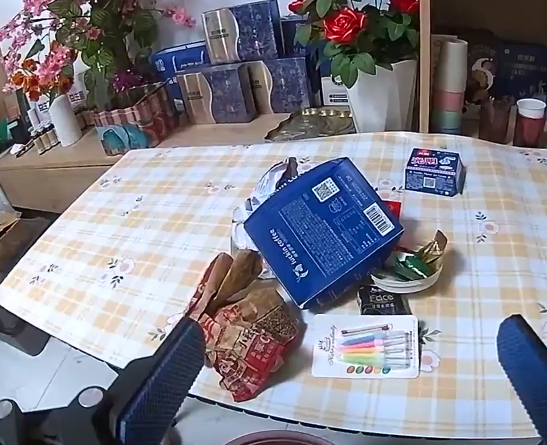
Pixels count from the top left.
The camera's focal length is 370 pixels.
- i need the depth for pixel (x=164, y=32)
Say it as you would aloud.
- One hundred fifteen centimetres.
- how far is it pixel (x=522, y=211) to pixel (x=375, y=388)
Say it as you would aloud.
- Thirty-seven centimetres.
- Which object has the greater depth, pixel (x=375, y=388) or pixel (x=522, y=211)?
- Pixel (x=522, y=211).
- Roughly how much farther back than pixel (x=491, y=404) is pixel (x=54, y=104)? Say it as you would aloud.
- Ninety centimetres.
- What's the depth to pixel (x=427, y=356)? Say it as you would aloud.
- Thirty-four centimetres.
